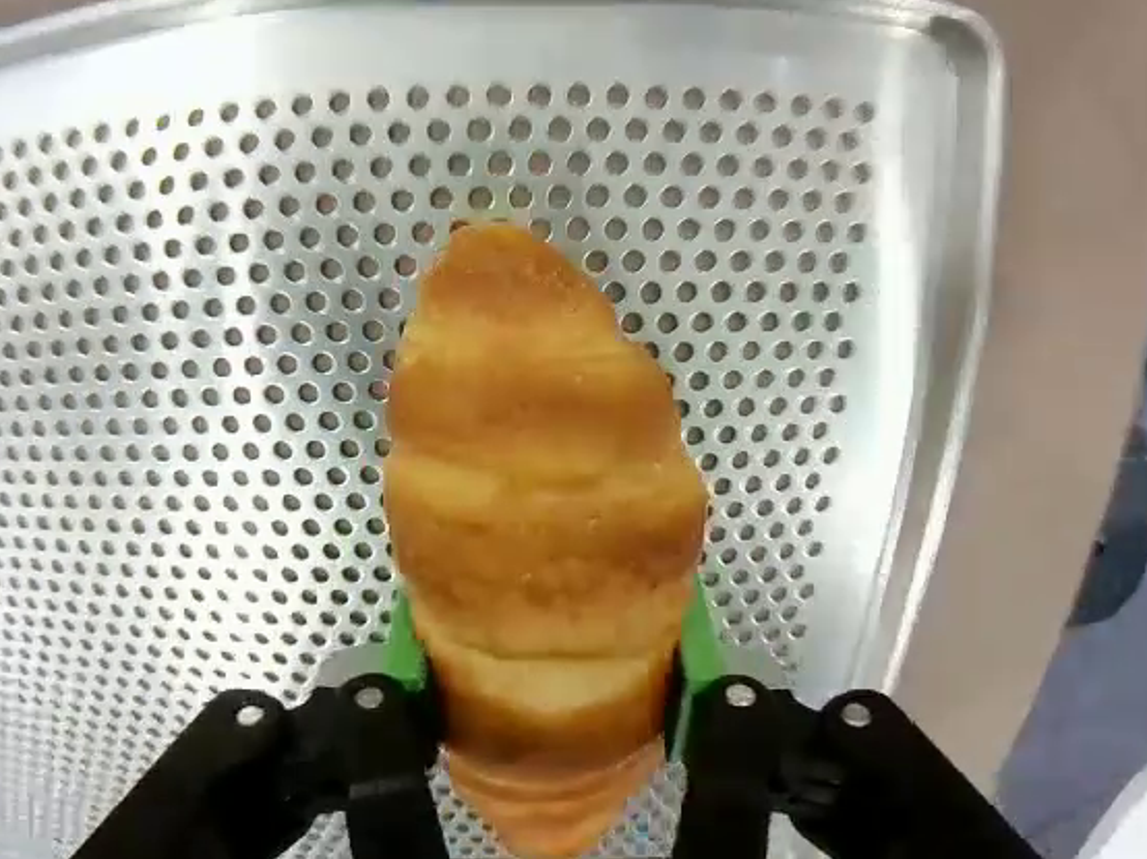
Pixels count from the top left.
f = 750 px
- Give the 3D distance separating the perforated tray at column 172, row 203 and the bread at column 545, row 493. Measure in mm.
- 109 mm.
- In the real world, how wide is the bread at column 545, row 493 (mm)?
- 49 mm.
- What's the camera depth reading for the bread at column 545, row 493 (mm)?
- 106 mm.
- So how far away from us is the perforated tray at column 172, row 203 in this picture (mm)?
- 148 mm.
